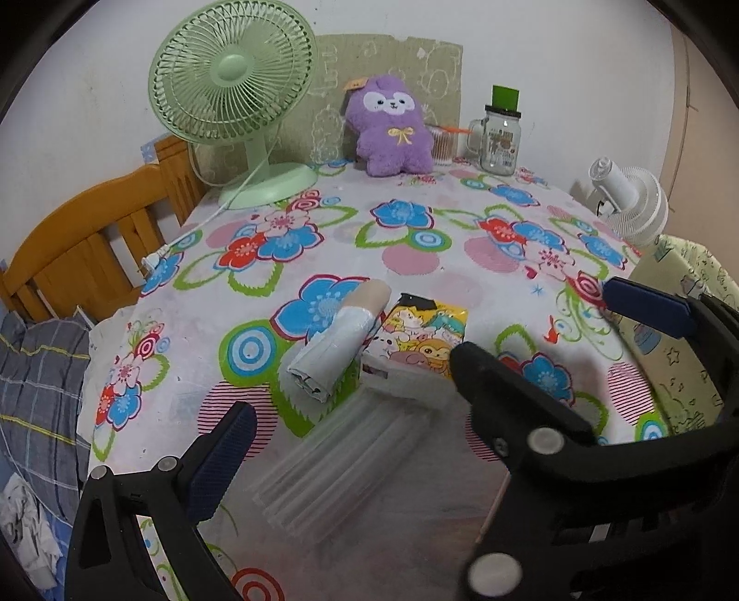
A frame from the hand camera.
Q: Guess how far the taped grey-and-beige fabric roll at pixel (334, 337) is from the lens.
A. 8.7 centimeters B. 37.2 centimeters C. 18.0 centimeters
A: C.
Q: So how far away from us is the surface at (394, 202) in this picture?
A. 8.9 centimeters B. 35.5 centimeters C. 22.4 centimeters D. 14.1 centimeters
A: B.
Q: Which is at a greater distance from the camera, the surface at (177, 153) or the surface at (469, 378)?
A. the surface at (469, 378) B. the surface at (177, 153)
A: B.
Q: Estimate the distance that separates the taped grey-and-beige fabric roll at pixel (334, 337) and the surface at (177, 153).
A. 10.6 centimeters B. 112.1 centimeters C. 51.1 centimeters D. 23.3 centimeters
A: C.
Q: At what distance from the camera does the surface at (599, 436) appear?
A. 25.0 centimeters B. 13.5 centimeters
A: B.
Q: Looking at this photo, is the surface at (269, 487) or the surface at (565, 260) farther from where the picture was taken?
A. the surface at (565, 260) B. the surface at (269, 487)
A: A.
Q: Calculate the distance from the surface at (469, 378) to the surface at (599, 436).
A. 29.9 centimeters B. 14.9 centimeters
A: B.
